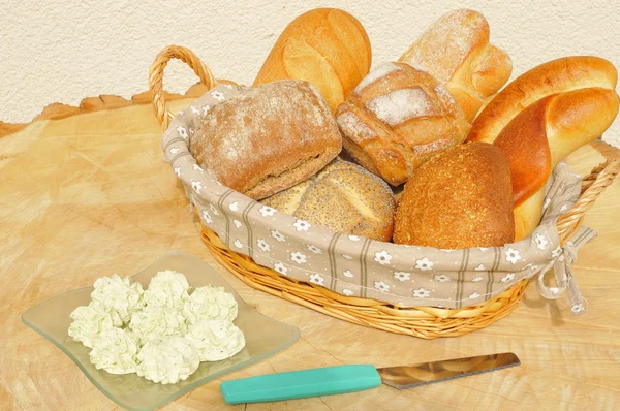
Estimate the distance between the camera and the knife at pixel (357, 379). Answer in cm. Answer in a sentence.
In this image, the depth of the knife at pixel (357, 379) is roughly 64.0 cm.

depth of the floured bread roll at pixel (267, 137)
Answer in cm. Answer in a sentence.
Along the camera's viewing axis, the floured bread roll at pixel (267, 137) is 71.3 cm out.

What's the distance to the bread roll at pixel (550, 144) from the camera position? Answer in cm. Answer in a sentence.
The scene depth at the bread roll at pixel (550, 144) is 71.4 cm.

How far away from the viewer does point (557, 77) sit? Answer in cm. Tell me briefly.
Point (557, 77) has a depth from the camera of 75.1 cm.

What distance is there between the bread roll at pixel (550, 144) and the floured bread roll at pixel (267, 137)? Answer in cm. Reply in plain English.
Straight-line distance, the bread roll at pixel (550, 144) to the floured bread roll at pixel (267, 137): 21.4 cm.

